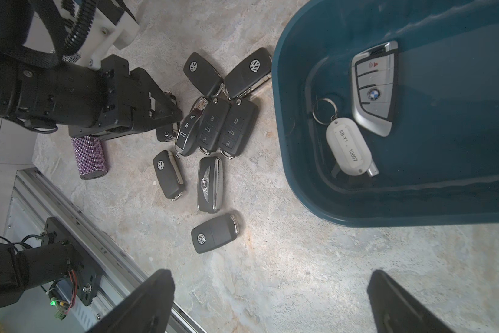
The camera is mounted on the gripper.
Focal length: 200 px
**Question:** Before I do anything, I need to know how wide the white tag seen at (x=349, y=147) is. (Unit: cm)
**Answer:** 3.1 cm.

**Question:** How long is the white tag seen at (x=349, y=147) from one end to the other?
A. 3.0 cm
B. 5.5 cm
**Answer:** B

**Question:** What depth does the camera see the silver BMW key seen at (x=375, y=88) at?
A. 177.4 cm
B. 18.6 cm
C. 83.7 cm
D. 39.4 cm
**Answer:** B

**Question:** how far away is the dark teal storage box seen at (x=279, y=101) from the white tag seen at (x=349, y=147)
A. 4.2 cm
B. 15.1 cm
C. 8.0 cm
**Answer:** C

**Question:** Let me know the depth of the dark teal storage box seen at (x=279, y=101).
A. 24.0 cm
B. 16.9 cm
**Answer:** B

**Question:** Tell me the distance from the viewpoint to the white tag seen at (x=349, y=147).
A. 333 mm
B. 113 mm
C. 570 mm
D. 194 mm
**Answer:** D

